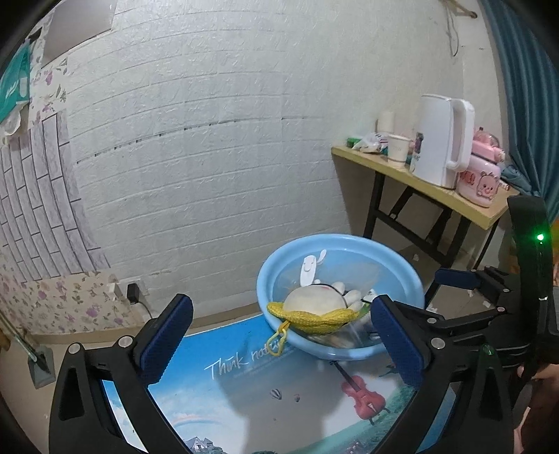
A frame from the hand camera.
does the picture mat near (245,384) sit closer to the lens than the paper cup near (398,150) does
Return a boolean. True
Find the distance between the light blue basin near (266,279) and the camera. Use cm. That's 30 cm.
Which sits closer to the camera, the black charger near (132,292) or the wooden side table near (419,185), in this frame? The wooden side table is closer.
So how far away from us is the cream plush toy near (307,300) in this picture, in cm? 23 cm or so.
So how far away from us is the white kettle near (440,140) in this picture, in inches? Depth: 14 in.
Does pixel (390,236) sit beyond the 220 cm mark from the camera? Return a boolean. False
